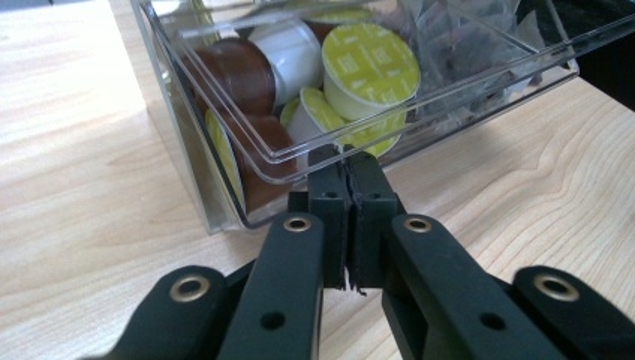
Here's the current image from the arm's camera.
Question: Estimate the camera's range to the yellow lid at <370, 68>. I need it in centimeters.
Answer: about 16.4 cm

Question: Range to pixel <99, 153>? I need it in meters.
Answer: about 0.221 m

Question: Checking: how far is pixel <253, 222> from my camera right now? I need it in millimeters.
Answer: about 122 mm

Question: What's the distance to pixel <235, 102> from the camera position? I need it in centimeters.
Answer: about 15.6 cm

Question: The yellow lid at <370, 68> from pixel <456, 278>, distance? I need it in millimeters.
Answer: about 128 mm

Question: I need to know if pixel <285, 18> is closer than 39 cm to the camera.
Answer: yes

